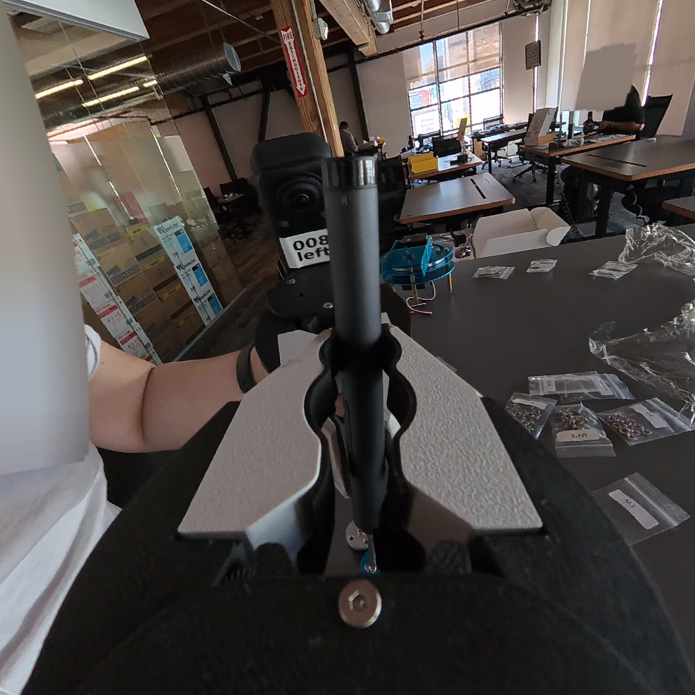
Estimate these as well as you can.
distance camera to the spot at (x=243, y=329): 3486 mm
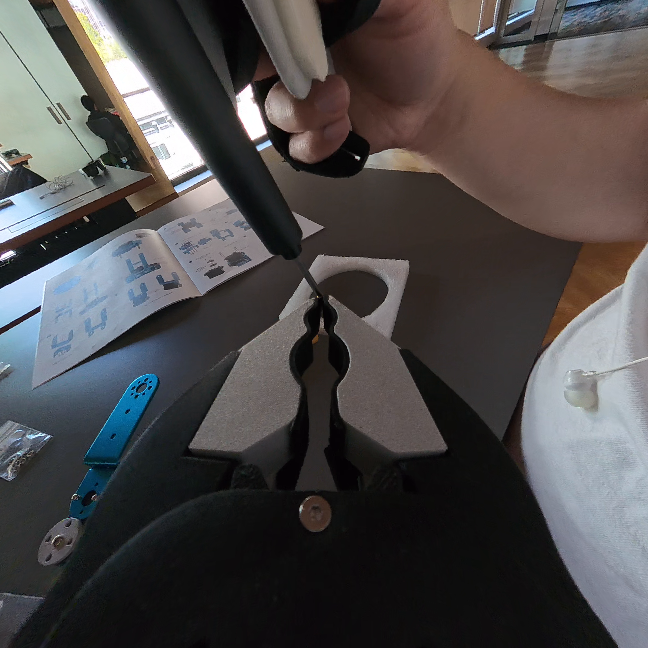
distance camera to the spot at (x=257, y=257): 403 mm
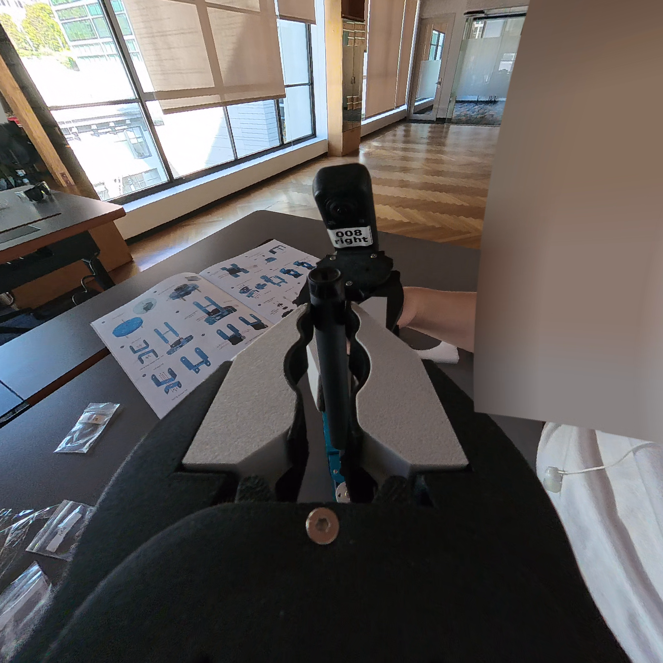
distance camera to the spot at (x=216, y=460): 65 mm
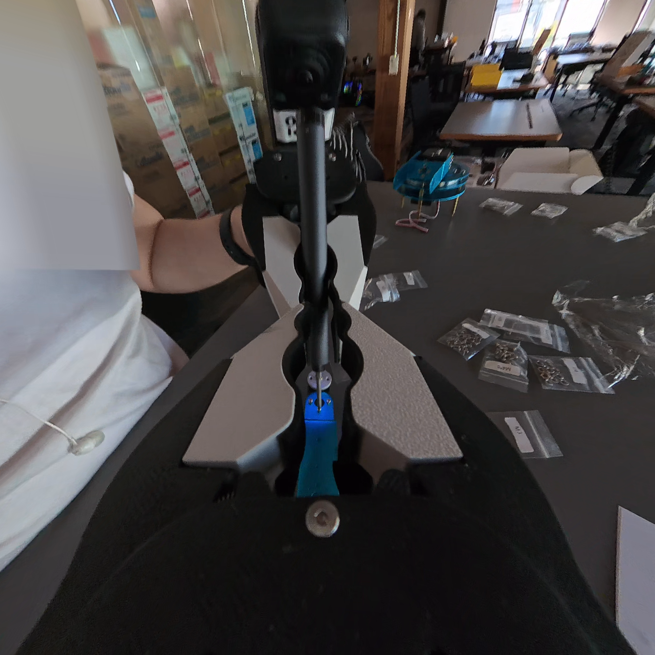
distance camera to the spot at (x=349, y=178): 199 mm
